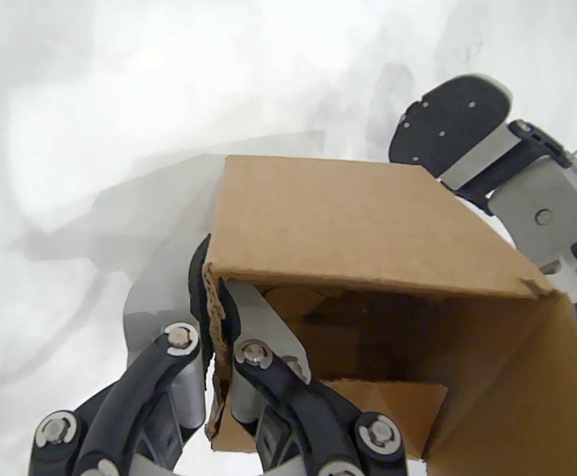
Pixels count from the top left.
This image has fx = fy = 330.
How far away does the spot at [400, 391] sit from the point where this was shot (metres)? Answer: ~0.12 m
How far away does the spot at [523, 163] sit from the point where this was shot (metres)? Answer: ~0.20 m
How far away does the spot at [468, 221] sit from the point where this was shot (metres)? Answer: ~0.12 m
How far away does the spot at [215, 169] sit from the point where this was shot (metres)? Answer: ~0.15 m
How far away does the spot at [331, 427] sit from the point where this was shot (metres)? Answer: ~0.07 m
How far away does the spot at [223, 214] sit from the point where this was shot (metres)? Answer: ~0.11 m
